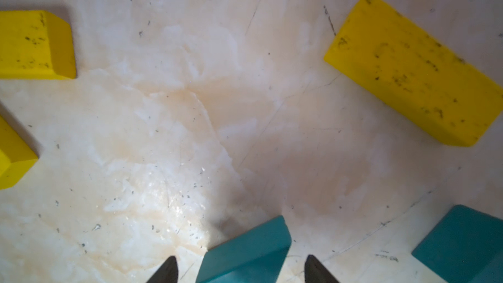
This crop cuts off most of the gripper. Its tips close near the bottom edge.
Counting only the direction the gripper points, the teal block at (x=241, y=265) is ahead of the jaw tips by 8 millimeters.
